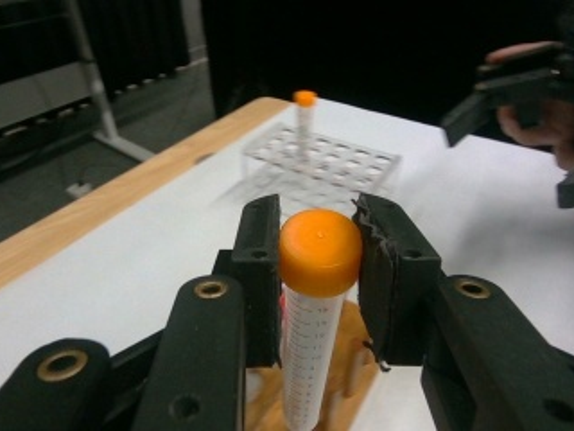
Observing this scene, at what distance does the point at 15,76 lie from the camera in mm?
1706

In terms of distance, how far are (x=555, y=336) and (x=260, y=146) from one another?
0.329 m

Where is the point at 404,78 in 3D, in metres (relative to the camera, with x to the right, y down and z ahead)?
(0.339, -0.397, 1.129)

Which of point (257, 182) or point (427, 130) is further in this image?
point (427, 130)

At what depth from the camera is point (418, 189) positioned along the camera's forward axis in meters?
0.490

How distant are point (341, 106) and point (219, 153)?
250mm

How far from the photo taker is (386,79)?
3.866ft

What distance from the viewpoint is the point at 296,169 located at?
402 millimetres

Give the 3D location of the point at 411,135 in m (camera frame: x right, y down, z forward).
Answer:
(0.192, -0.123, 0.603)

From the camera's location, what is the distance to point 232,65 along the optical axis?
61.67 inches

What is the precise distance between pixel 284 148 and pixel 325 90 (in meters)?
1.021

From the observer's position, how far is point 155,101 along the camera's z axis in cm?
233.4

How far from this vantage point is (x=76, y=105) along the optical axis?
217.5cm

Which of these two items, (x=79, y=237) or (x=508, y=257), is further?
(x=79, y=237)

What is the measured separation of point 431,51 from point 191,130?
1318 mm

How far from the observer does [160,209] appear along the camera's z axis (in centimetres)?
46.5

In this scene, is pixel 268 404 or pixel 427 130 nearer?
pixel 268 404
